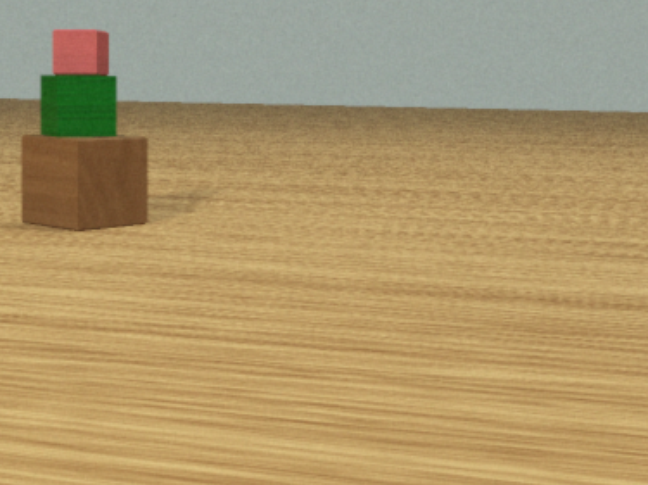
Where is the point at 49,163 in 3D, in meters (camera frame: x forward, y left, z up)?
(0.679, 0.165, 0.048)

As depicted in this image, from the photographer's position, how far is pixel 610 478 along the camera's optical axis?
267 mm

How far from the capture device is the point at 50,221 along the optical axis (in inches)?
26.90

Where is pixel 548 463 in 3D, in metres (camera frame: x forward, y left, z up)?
(0.277, -0.053, -0.052)

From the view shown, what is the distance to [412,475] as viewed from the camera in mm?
265

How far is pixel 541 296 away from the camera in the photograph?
498mm

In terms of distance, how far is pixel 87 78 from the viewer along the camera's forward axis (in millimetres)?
676

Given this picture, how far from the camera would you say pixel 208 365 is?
1.182ft

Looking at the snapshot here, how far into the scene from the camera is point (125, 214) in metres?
0.695

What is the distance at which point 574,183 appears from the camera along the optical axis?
1.094 meters

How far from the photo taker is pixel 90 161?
669mm
